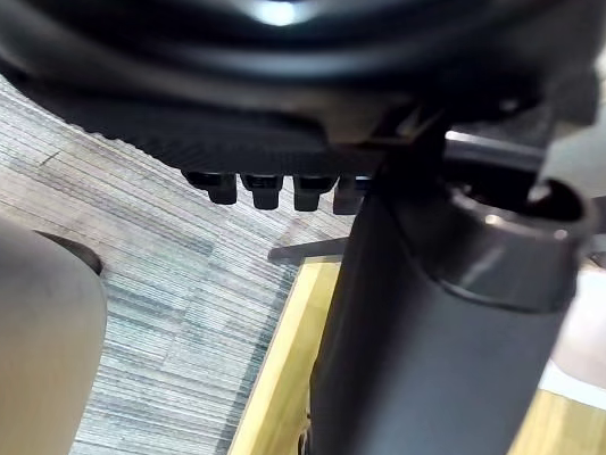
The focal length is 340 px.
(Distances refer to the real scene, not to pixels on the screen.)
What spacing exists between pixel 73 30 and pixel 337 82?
1.31 inches

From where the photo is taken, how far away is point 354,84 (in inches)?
1.80

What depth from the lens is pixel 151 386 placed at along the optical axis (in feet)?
1.65

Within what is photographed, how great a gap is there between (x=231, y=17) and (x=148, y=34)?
11 millimetres

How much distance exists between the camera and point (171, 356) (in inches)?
20.38

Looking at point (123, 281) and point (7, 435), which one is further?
point (123, 281)

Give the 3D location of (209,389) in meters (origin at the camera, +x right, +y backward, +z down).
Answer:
(-0.155, -0.538, 0.268)

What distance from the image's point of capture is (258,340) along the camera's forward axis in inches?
22.76

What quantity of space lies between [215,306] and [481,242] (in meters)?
0.56

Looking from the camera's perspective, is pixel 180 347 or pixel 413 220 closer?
pixel 413 220

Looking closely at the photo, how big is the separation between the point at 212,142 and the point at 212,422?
1.978ft

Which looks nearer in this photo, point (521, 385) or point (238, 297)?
point (521, 385)

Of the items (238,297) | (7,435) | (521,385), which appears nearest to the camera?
(521,385)

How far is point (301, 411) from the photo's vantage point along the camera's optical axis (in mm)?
487

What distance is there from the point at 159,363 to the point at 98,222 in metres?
0.23

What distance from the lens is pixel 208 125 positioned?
0.05 metres

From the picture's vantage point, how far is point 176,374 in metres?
0.52

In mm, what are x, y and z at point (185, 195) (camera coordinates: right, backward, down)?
(-189, -541, -52)

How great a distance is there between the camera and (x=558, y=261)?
0.04 metres

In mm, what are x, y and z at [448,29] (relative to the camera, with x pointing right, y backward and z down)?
(16, -40, -22)

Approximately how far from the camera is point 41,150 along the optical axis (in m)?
0.46

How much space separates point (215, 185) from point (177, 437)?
0.56 m

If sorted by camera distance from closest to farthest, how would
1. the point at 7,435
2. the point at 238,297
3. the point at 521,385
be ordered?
the point at 521,385 → the point at 7,435 → the point at 238,297
